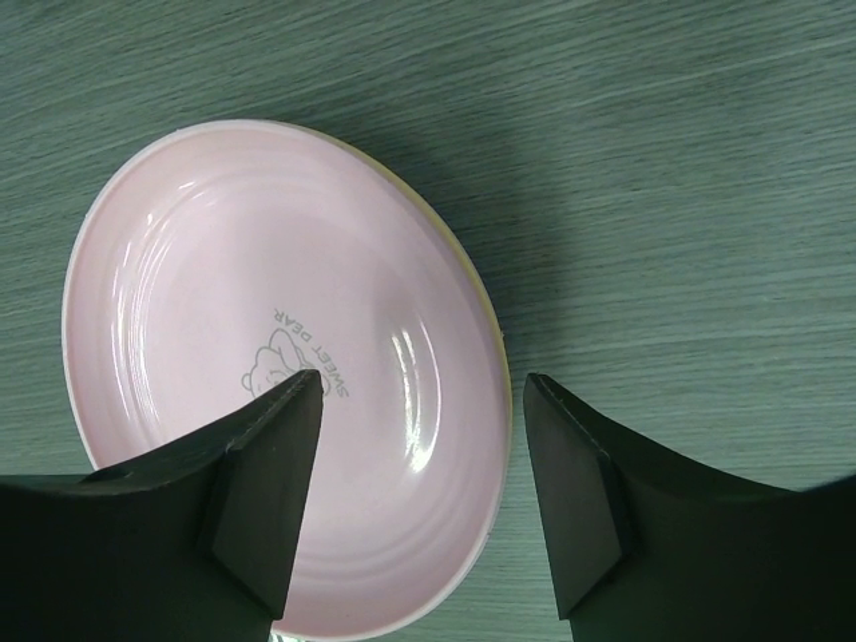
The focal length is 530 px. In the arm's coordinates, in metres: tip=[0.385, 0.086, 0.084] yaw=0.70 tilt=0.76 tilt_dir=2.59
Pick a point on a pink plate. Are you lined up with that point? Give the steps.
Pink plate: pixel (250, 253)
Going straight down, the gripper lands at: (448, 359)
Offset right in the image ≈ -0.084 m
Offset up in the image ≈ 0.035 m
Image right, in the arm's axes = (cos(yaw), sin(yaw)) = (cos(0.70), sin(0.70)) = (0.765, 0.644)
Image up, in the arm's axes = (-sin(yaw), cos(yaw)) = (-0.644, 0.765)
Move = offset right × image right + offset up × image up = -0.084 × (0.765, 0.644) + 0.035 × (-0.644, 0.765) = (-0.087, -0.027) m
Goal = tip + move = (0.385, 0.086) + (-0.087, -0.027) = (0.298, 0.059) m
Distance to move = √((-0.087)² + (-0.027)²) = 0.091 m
Lined up (within 0.02 m)? 0.091 ≥ 0.02, so no
